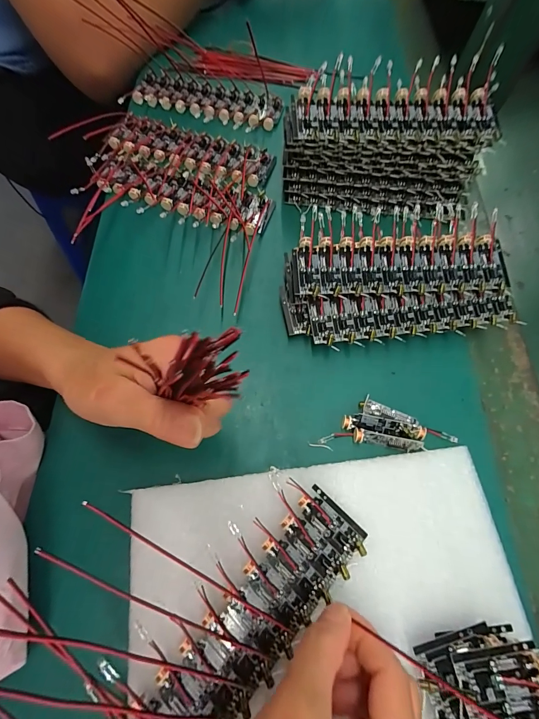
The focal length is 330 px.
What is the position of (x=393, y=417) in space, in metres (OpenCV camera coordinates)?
(0.086, 0.040, 0.227)

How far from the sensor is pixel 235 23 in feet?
1.438

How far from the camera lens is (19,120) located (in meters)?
0.550

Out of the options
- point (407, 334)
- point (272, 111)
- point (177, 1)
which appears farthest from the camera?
point (177, 1)

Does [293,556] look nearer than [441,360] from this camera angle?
Yes

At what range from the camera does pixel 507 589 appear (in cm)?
18.8

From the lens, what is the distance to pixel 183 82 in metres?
0.359

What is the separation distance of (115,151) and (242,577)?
1.206 ft

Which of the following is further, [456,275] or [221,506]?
[456,275]

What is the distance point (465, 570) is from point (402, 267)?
0.202 metres

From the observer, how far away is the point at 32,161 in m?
0.609

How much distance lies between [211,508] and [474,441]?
18.6cm

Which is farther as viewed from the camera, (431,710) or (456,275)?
(456,275)

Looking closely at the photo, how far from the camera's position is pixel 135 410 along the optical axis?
14.8cm

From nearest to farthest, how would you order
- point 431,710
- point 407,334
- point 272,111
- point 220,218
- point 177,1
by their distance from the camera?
point 431,710
point 407,334
point 220,218
point 272,111
point 177,1

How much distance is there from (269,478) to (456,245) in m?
0.226

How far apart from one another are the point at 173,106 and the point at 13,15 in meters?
0.325

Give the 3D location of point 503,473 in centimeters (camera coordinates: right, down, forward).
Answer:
(16.0, 7.8, 22.5)

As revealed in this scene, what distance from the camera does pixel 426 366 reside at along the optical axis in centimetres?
24.4

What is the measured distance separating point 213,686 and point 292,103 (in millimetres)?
380

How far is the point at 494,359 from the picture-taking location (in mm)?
253

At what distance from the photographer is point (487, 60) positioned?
10.30 inches

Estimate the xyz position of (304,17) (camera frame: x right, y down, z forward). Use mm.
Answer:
(53, -523, 506)
